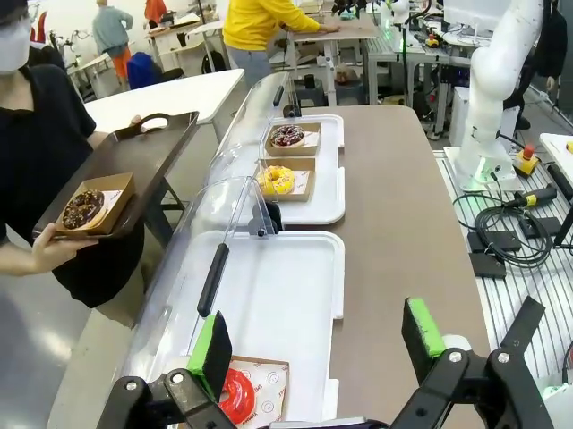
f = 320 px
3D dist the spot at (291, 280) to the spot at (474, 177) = 69 centimeters
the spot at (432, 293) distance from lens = 51 centimeters
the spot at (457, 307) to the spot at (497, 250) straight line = 31 centimeters
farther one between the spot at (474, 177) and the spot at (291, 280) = The spot at (474, 177)
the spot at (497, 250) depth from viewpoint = 68 centimeters
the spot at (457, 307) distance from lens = 48 centimeters
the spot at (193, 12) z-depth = 327 centimeters
